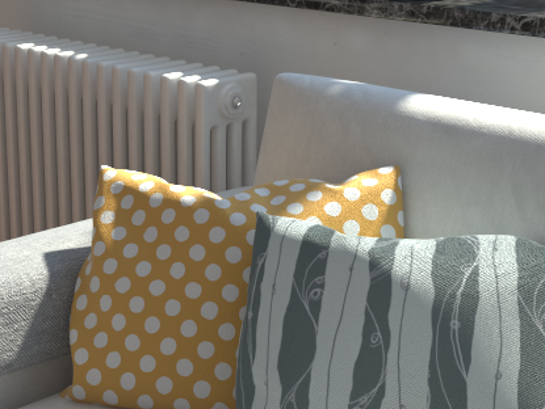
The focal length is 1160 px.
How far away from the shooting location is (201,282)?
5.11 ft

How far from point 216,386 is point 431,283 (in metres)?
0.34

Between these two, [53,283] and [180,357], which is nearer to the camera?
[180,357]

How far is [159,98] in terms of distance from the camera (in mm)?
2234

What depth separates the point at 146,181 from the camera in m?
1.66

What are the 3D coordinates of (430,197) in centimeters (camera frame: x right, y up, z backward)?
(21, 1, -160)

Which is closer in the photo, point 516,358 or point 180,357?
point 516,358

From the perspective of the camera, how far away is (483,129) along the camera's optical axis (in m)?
1.59

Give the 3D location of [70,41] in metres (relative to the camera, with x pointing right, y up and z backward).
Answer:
(-0.46, 0.37, -2.59)

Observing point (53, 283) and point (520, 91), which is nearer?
point (53, 283)

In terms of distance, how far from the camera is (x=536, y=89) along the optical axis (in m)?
1.89

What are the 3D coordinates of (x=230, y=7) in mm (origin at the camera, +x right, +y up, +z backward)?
(-84, 398, -2332)

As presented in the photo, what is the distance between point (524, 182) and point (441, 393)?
1.12 ft

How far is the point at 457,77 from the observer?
6.53 ft

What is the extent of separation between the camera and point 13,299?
159cm

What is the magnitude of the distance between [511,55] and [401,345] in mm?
738

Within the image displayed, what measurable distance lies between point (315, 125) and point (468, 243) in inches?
16.8

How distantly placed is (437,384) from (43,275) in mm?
607

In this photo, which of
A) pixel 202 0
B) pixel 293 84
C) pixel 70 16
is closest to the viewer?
pixel 293 84

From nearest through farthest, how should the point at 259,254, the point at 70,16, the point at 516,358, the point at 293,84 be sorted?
the point at 516,358
the point at 259,254
the point at 293,84
the point at 70,16

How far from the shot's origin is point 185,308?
1.55 m

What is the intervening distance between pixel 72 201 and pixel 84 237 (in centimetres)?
72

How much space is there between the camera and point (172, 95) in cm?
219
